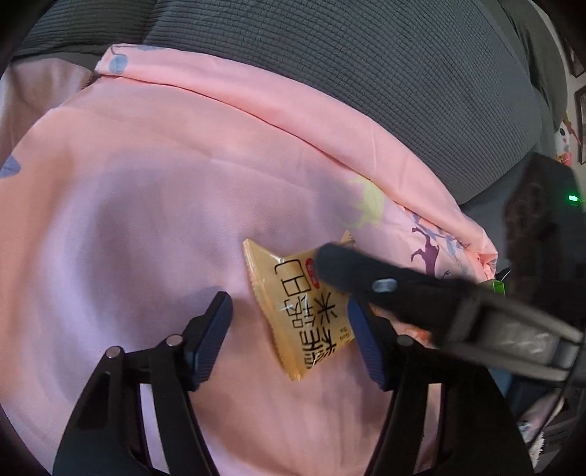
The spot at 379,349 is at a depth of 7.2 cm.
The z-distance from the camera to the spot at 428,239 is 23.8 cm.
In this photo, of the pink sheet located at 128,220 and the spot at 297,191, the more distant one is the spot at 297,191.
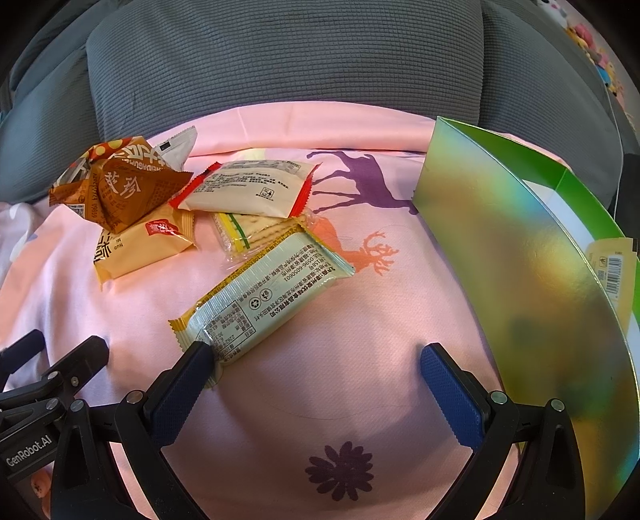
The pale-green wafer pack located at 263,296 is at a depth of 10.8 cm.
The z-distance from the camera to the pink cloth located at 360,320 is 11.4 cm.
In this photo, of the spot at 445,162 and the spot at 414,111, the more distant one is the spot at 414,111.
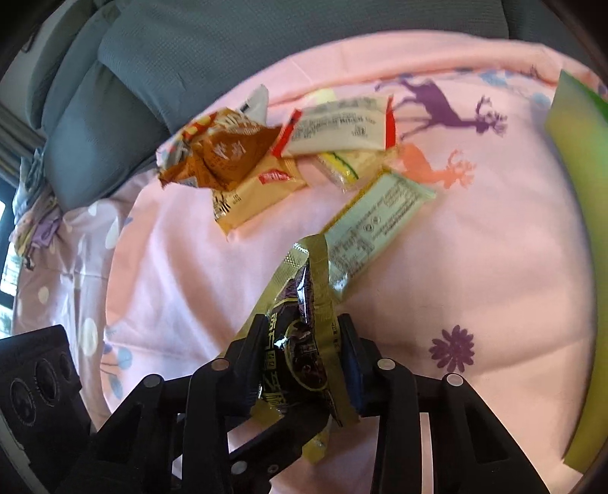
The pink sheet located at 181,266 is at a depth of 20.0 cm.
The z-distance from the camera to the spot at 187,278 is 19.1 cm.
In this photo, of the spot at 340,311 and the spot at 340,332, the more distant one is the spot at 340,311.
